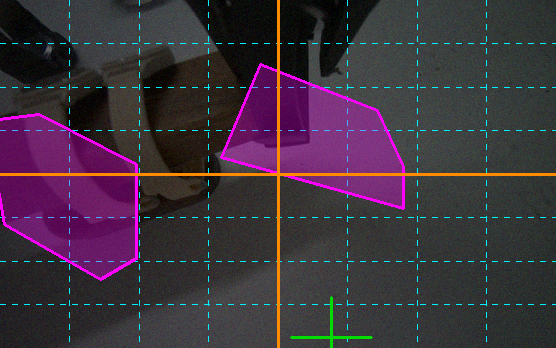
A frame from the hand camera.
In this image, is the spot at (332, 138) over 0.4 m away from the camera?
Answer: Nope.
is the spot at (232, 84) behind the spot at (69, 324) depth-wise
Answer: Nope.
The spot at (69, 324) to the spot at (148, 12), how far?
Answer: 0.277 m.
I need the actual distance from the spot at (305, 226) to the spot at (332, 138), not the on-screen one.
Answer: 0.075 m.
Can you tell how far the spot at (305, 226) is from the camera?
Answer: 0.155 m.
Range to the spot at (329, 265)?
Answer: 0.148 m.
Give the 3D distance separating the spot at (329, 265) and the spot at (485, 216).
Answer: 0.131 m.
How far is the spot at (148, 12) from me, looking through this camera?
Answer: 0.211 m.
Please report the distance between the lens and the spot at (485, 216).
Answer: 0.155 m.
